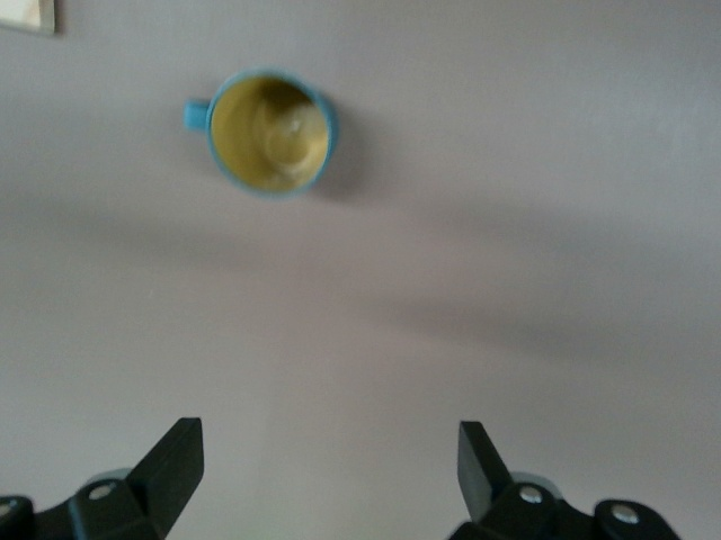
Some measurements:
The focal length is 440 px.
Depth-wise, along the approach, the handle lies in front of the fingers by 150 millimetres.
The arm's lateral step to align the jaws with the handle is 101 millimetres to the left.
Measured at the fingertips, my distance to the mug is 287 millimetres.
